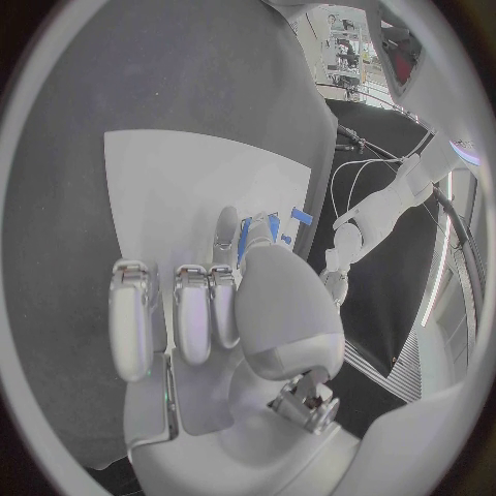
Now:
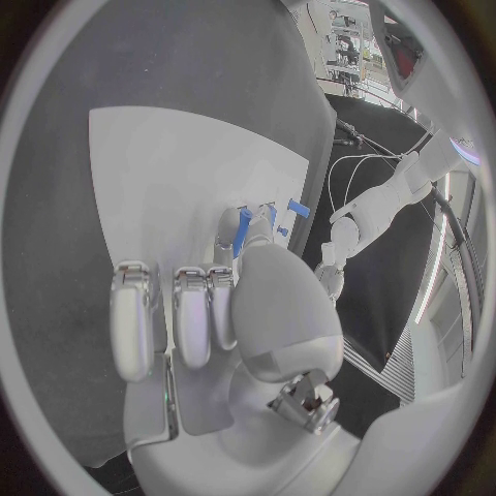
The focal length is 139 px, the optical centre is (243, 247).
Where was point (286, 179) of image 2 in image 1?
[289, 188]
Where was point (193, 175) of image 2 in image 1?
[201, 189]
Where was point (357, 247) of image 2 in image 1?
[360, 252]
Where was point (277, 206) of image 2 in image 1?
[280, 215]
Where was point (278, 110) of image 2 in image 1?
[280, 122]
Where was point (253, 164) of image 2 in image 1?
[257, 177]
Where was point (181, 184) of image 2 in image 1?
[190, 198]
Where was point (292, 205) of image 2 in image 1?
[296, 213]
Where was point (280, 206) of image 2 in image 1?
[283, 214]
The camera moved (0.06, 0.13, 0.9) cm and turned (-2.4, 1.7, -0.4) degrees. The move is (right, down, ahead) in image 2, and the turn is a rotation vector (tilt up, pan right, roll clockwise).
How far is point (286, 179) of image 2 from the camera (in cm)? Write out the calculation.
Same point in image 1: (289, 188)
Lens distortion: too large to triangulate
Depth by eye ≈ 25.0 cm
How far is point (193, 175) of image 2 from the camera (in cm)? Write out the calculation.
Same point in image 1: (201, 189)
Lens distortion: too large to triangulate
Depth by eye ≈ 10.9 cm
